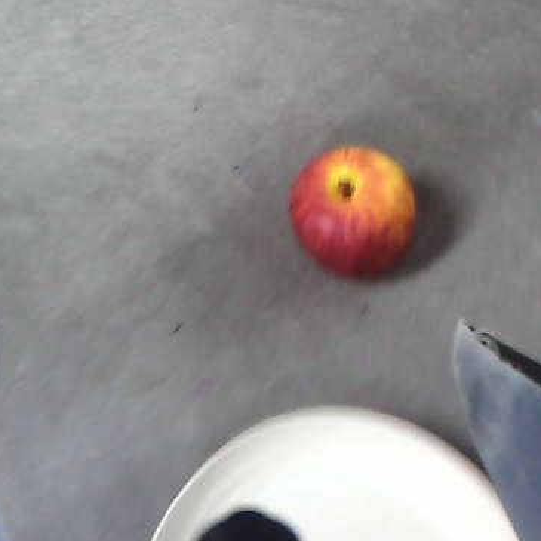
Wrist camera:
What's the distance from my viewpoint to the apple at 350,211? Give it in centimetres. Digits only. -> 36.4
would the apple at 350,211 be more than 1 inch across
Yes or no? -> Yes.
